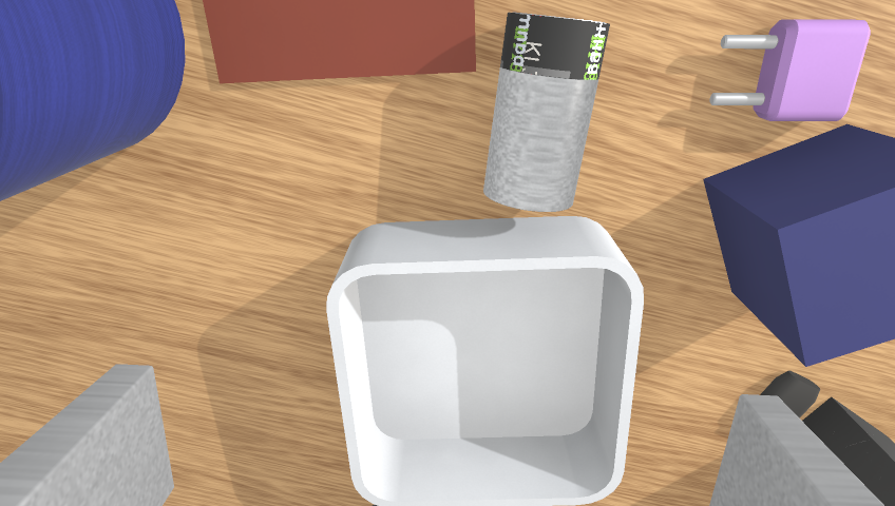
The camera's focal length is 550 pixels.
How long is a straight line from the fingertips to the charger seen at (802, 69)? (Unit: inches) Answer: 7.1 inches
hmm, the tray seen at (486, 361)... left of my hand or right? Answer: right
Should the gripper go up or down in the onboard camera view so it's aimed squarely at the battery seen at (543, 110)? Answer: up
